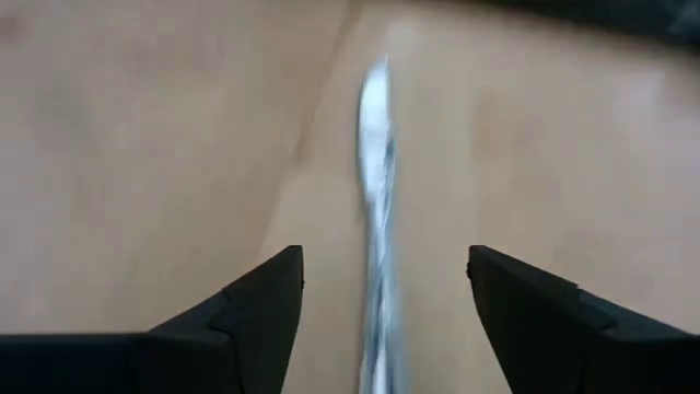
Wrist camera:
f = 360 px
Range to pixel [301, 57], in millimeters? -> 233 mm.
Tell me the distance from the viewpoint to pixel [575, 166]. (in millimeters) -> 210 mm.
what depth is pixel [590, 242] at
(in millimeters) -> 178 mm.
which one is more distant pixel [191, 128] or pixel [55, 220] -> Pixel [191, 128].
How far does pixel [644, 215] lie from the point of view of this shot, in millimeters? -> 195 mm.
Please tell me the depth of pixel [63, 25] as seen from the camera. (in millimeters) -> 218 mm.
